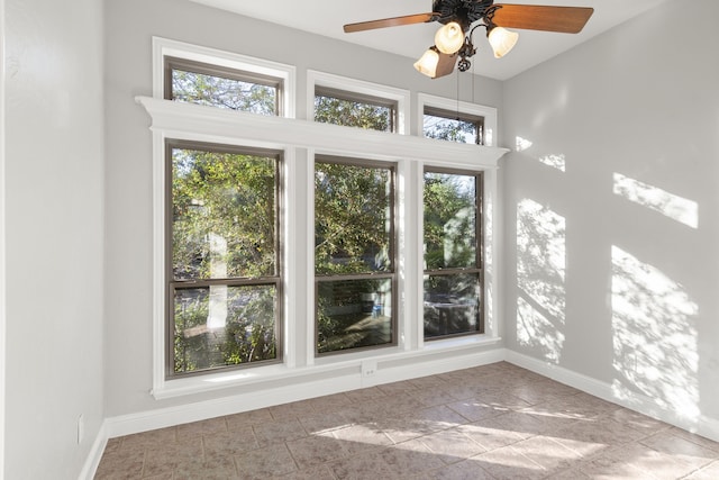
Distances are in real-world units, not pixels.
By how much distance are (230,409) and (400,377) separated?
1602 mm

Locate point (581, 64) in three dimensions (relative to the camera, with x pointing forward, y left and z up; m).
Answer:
(3.47, -2.07, 1.64)

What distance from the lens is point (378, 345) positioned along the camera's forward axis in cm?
373

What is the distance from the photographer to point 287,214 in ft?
10.5

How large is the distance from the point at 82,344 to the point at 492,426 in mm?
2757

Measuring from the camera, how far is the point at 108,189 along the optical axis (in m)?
2.63

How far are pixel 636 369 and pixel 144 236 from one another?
404 centimetres

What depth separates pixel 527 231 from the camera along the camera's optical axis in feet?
13.2

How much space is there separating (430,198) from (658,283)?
207 centimetres

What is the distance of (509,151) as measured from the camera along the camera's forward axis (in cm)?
418

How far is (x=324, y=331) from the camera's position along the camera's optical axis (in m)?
3.48

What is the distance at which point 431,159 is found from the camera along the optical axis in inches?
151

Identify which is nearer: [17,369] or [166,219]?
[17,369]

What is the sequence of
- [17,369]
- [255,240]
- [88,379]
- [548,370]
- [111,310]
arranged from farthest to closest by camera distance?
[548,370]
[255,240]
[111,310]
[88,379]
[17,369]

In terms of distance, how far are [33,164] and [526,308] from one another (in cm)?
417

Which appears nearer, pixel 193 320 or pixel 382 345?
pixel 193 320

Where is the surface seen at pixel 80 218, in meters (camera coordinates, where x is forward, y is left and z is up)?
(2.00, 1.50, 0.11)

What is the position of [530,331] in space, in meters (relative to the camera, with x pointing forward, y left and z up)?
(4.00, -1.84, -0.98)

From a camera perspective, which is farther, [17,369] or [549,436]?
[549,436]

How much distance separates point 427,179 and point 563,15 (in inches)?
88.7

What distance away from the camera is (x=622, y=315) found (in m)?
3.17

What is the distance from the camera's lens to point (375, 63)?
360 cm

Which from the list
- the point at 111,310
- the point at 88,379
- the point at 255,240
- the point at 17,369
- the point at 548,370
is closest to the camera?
the point at 17,369
